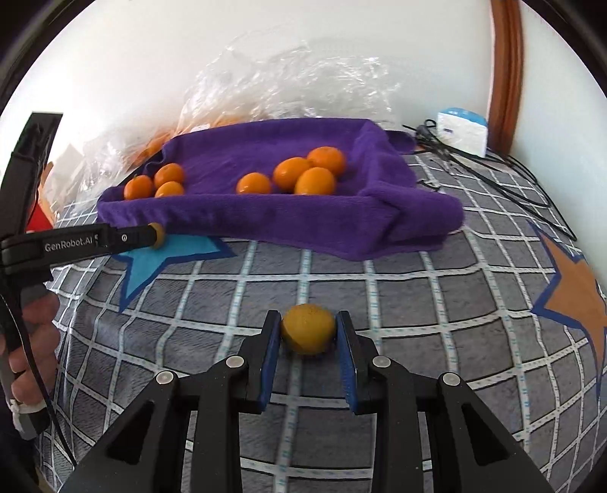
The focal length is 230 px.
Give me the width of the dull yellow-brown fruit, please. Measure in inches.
1.0
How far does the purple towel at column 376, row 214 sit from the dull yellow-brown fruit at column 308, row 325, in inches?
3.2
